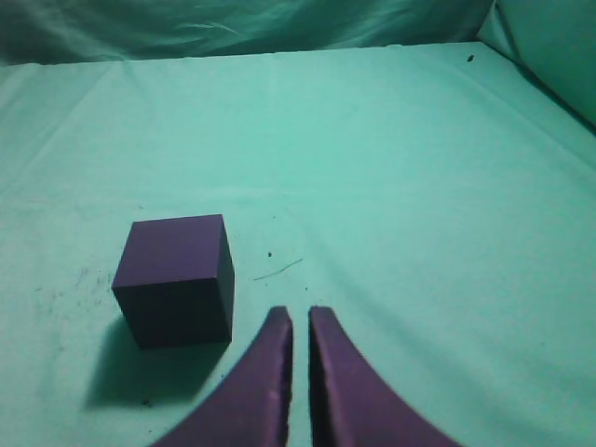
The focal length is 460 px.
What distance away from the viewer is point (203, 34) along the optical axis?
63.3cm

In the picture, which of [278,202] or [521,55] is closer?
[278,202]

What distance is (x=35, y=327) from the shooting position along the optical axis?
0.291 metres

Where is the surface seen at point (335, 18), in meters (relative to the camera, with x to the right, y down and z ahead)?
(0.048, -0.252, 0.613)

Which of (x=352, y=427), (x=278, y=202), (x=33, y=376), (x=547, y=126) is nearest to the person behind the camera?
(x=352, y=427)

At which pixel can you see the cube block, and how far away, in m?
[177,279], 0.241 m

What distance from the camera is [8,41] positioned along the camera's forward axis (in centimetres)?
64.4

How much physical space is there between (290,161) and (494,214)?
0.181 m

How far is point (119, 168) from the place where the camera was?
437 mm

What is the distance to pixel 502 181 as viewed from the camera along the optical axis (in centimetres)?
37.7

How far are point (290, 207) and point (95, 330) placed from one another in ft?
0.541

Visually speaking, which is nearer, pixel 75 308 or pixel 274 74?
pixel 75 308

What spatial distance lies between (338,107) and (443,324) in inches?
11.67

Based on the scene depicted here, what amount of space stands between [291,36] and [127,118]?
253 mm

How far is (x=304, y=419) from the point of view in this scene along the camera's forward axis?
0.762 ft

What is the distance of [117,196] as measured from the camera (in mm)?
399

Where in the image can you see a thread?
(277, 269)

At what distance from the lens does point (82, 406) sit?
246 mm

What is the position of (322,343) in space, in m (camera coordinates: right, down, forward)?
(0.005, 0.028, 0.094)
